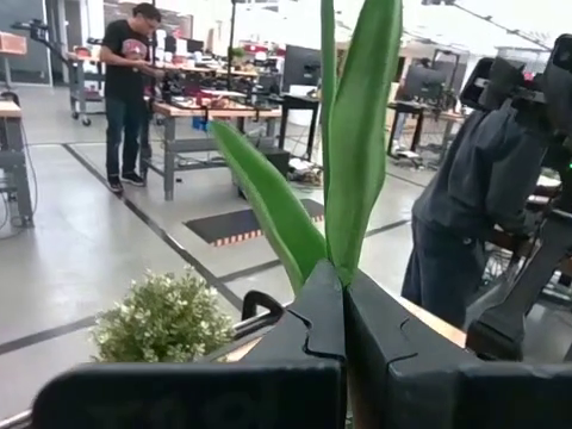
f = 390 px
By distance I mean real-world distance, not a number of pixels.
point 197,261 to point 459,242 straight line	5.9 feet
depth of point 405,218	12.3 feet
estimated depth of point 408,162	18.1 feet
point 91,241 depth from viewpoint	8.8 feet
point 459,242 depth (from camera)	4.1 feet
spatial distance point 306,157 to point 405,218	4.5 feet
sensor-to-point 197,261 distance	8.5 feet
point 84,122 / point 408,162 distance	15.0 feet
